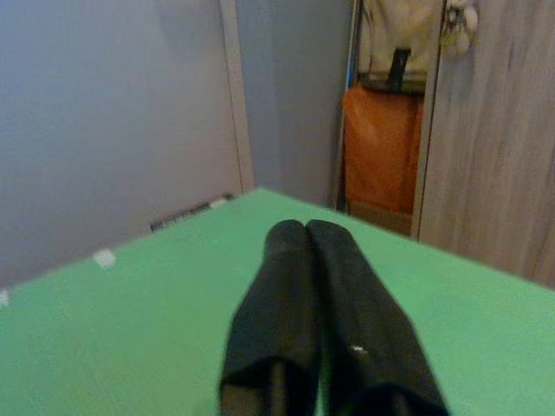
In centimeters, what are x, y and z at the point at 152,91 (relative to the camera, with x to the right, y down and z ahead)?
(-22.1, -20.0, 59.8)

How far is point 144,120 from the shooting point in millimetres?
601

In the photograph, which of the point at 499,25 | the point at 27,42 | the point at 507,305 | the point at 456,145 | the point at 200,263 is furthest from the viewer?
the point at 456,145

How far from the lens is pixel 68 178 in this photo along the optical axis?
1.770ft

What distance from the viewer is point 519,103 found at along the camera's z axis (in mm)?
587

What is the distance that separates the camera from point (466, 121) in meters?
0.650

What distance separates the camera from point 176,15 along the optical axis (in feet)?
1.949

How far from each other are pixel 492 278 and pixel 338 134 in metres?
0.741

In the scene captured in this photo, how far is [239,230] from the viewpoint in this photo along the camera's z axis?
41.2 cm

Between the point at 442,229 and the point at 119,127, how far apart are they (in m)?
0.660

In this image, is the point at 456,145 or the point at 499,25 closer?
the point at 499,25

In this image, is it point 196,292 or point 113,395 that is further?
point 196,292

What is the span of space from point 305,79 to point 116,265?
64.9cm

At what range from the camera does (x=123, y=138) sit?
0.584 meters

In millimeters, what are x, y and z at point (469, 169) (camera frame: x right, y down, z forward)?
(361, -76, 678)

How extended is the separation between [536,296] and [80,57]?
0.622 meters

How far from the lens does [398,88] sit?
0.796 meters

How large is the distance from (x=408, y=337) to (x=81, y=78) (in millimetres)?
594

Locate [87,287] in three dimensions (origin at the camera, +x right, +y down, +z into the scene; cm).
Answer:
(-18.9, 7.6, 34.1)

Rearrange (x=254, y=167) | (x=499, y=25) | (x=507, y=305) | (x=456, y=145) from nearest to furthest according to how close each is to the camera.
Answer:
(x=507, y=305) → (x=499, y=25) → (x=456, y=145) → (x=254, y=167)

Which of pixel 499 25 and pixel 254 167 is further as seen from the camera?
pixel 254 167

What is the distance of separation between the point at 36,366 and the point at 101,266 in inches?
4.87

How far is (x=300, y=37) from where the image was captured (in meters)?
0.805
